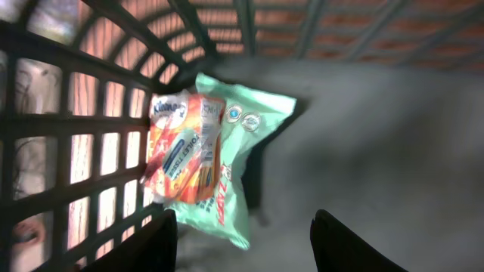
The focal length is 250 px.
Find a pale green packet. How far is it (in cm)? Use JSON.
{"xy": [258, 109], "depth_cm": 17.7}
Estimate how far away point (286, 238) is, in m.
0.214
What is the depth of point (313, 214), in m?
0.210
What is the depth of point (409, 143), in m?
0.199
